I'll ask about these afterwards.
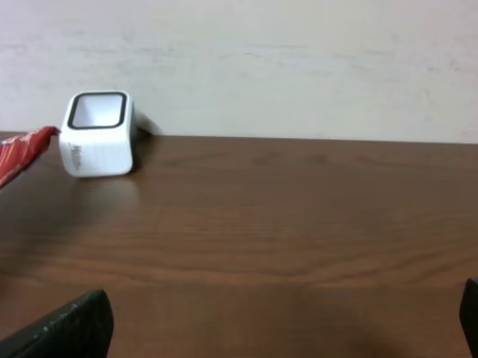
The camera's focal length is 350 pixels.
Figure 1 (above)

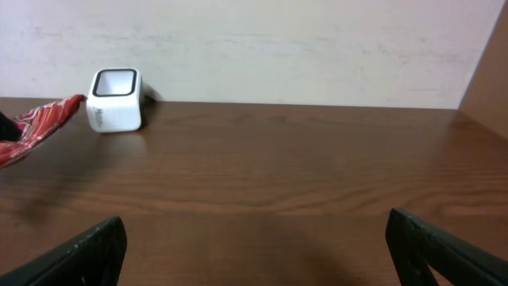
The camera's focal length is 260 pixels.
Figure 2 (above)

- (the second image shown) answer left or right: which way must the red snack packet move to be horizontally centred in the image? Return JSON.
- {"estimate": "right"}
